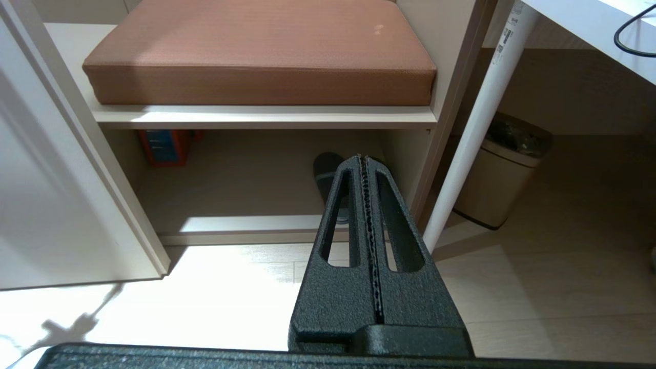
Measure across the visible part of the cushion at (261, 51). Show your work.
True span ≈ 66.7 cm
Opposite edges: (92, 51), (426, 52)
Span in pixels = √((426 − 92)² + (52 − 51)²) = 334 px
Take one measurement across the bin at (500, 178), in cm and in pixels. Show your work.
True span ≈ 32.8 cm
Opposite edges: (480, 225), (526, 122)
Span in pixels = √((526 − 480)² + (225 − 122)²) = 113 px
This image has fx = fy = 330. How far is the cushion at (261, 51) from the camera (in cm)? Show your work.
Depth = focal length × true span / span in pixels = 330 × 66.7 / 334 = 65.9 cm
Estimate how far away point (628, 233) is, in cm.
102.3
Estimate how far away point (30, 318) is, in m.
0.778
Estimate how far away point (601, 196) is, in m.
1.123
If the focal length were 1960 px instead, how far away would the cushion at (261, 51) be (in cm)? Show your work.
Depth = focal length × true span / span in pixels = 1960 × 66.7 / 334 = 391.4 cm
